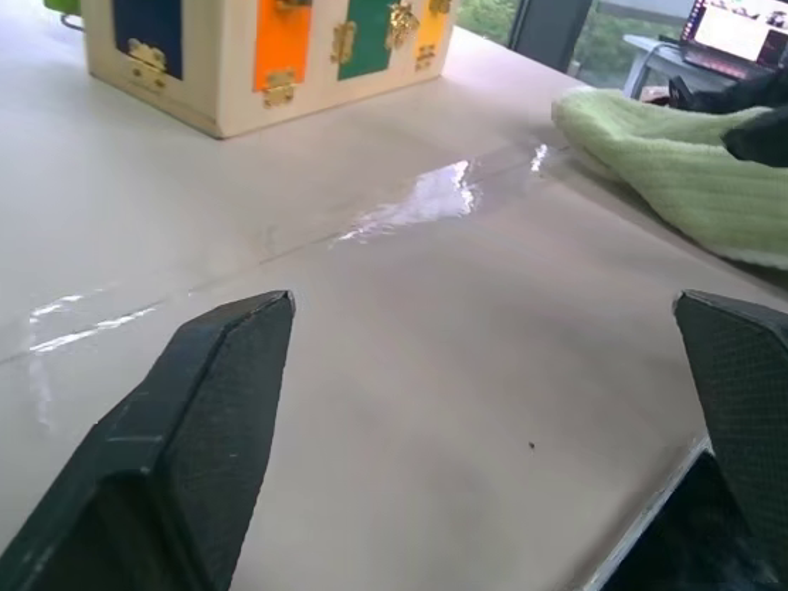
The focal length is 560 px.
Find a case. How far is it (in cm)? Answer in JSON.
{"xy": [237, 40], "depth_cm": 30.1}
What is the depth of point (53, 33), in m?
0.411
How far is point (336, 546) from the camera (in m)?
0.154
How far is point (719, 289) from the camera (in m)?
0.340
